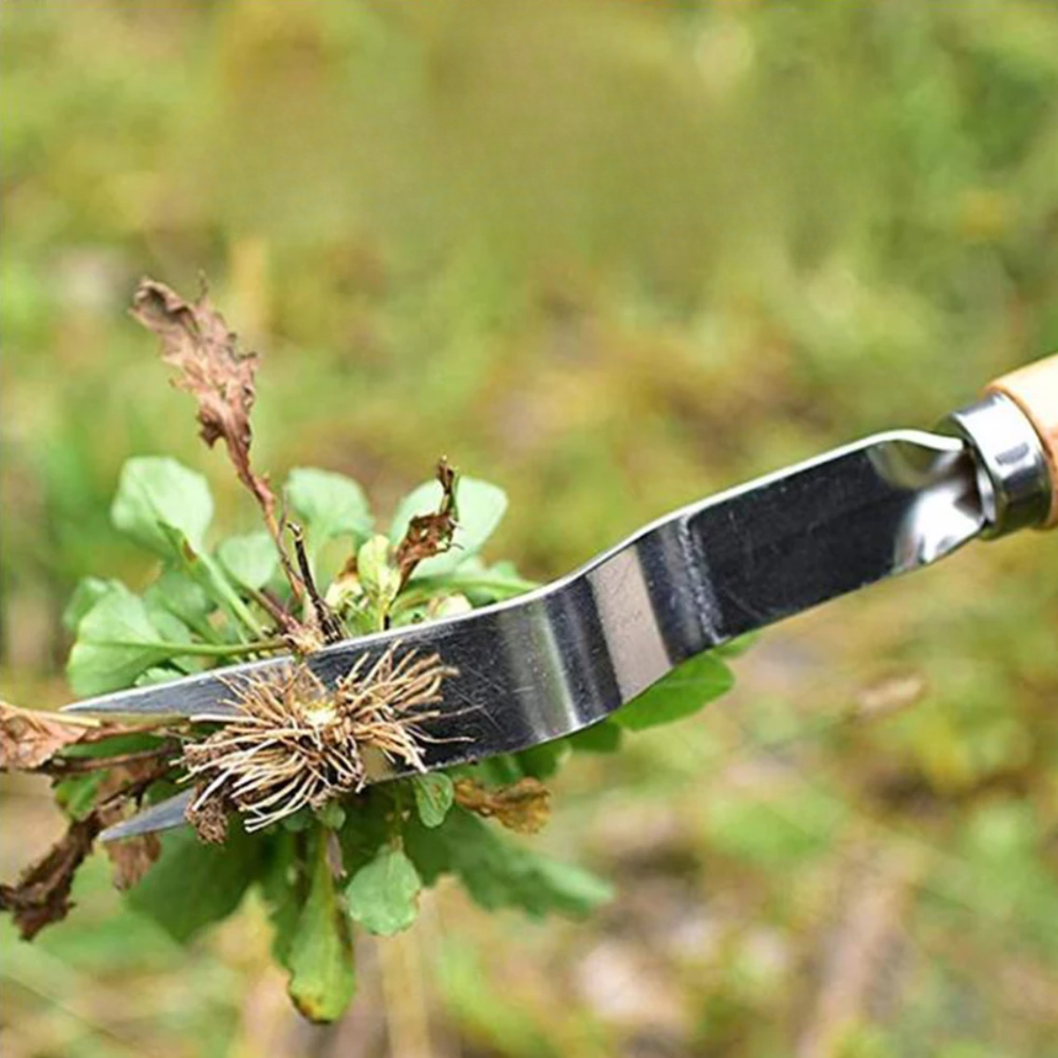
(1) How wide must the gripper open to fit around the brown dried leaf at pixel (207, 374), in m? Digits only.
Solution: 0.015
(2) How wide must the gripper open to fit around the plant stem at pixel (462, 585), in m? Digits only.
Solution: 0.003
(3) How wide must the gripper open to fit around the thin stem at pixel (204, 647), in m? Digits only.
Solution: 0.002
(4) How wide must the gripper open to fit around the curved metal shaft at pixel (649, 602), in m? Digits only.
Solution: 0.024
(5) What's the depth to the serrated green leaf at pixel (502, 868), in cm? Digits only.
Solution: 49.9
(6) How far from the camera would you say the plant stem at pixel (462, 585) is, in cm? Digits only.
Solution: 47.0
